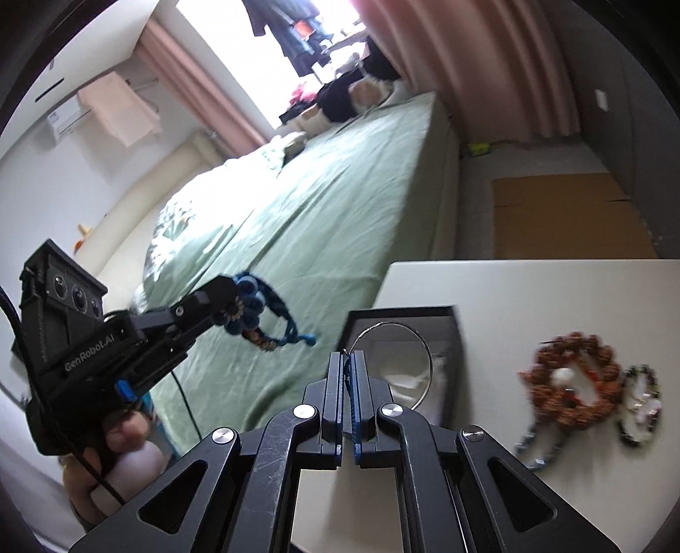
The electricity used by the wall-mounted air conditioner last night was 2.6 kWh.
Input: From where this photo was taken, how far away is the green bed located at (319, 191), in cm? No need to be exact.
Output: 70cm
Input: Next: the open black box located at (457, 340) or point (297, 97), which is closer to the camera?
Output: the open black box located at (457, 340)
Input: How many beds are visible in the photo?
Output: There is one bed visible in the photo.
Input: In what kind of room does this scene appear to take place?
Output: The scene appears to take place in a bedroom.
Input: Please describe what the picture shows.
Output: The picture shows two black grippers, one holding a thin metal hoop over an open box and the other holding a blue beaded item, with bracelets on a white table and a bed with green bedding behind.
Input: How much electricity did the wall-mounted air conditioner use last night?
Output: 2.6 kWh
